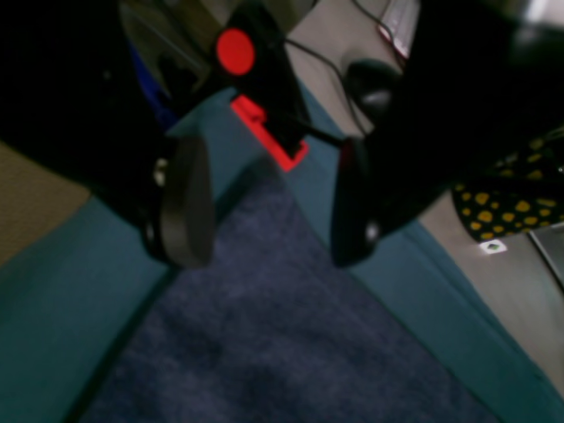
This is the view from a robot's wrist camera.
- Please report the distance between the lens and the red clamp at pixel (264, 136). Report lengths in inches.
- approx. 7.7 in
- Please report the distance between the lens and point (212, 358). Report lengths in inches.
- approx. 5.2 in
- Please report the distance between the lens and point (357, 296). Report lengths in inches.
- approx. 8.4 in
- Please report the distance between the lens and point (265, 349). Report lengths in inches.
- approx. 5.9 in
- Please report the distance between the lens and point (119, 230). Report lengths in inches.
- approx. 4.9 in
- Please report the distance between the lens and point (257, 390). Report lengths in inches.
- approx. 5.5 in
